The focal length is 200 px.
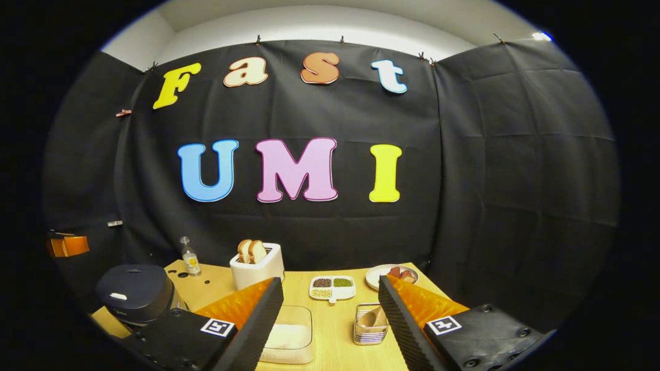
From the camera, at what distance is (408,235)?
3.080 feet

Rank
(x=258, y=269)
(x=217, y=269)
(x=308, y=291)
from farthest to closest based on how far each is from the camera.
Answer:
(x=217, y=269), (x=308, y=291), (x=258, y=269)

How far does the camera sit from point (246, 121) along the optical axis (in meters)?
0.782

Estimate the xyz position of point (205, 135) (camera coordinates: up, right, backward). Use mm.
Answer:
(269, -574, -741)

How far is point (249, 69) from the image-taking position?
77.0 centimetres

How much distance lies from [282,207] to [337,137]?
1.414ft

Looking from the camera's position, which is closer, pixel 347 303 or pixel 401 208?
pixel 347 303

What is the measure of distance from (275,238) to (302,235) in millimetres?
123

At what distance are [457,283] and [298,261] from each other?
0.881 m

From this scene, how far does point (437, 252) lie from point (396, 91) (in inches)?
42.16

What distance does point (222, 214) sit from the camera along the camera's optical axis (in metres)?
0.771

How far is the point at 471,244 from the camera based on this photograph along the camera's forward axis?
0.766 m

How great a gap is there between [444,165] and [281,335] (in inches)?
45.25

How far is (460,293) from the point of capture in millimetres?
736

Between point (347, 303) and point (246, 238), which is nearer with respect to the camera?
point (347, 303)

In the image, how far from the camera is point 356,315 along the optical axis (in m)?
0.361

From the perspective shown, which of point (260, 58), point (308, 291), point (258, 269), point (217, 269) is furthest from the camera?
point (260, 58)

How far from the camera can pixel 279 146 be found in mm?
814

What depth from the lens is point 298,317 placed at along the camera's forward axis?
0.429m

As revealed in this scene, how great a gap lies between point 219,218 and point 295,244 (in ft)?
1.227

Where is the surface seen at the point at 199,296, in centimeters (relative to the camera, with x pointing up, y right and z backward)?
(-43.3, -46.0, -45.9)

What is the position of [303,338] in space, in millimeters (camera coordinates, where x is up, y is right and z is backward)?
(-425, -66, -334)
